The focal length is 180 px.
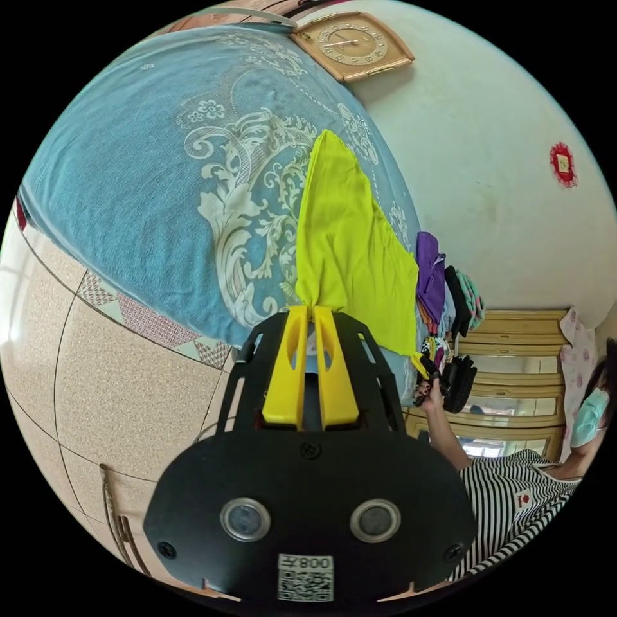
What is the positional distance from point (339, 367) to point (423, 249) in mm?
1009

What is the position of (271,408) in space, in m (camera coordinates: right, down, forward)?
(-0.015, 0.037, 0.063)

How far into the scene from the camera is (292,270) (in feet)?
0.74

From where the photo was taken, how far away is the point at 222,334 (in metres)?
0.18

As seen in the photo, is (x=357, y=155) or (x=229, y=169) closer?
(x=229, y=169)

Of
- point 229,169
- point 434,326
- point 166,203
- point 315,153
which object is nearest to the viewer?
point 166,203

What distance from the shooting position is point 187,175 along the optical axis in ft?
0.39

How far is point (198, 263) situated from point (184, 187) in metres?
0.08

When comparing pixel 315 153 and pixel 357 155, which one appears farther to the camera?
pixel 357 155

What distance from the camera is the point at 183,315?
6.10 inches

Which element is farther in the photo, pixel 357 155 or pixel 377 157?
pixel 377 157

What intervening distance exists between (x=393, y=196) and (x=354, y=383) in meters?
0.79

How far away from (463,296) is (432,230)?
498 mm

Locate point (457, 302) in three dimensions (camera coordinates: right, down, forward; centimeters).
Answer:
(94.9, -7.0, 93.3)

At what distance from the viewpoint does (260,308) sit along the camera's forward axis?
19.1 cm

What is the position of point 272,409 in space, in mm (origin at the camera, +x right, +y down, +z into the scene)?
(-15, 37, 63)

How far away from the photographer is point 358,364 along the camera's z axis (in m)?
0.08

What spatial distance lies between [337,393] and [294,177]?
286 millimetres

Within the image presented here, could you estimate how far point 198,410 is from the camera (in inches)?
24.32

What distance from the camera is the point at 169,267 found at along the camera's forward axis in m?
0.13

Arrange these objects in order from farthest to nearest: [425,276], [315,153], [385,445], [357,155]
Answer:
[425,276] > [357,155] > [315,153] > [385,445]

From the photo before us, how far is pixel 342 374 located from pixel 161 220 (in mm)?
184

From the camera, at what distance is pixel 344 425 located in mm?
62
